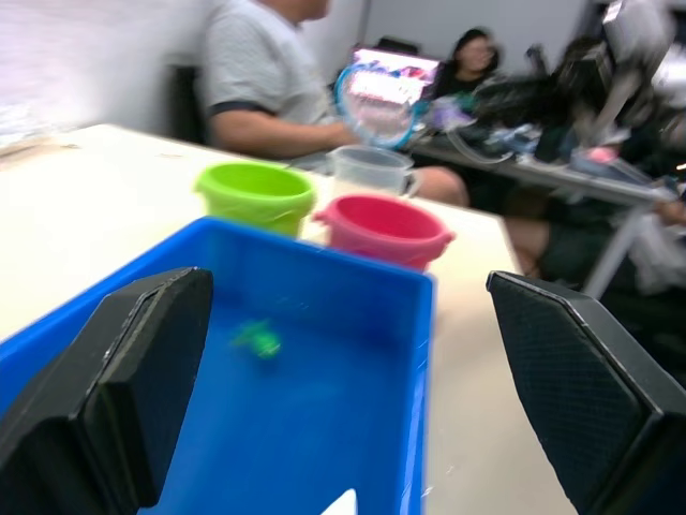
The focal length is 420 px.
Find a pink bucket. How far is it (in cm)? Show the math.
Pixel: (382, 238)
Endpoints: (319, 212), (447, 244)
Apparent span = √((447 - 319)² + (244 - 212)²) = 132 px
True span ≈ 11.9 cm
Depth = focal length × true span / apparent span = 420 × 11.9 / 132 = 37.9 cm
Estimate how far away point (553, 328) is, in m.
0.072
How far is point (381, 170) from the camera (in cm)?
50.0
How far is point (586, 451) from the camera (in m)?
0.064
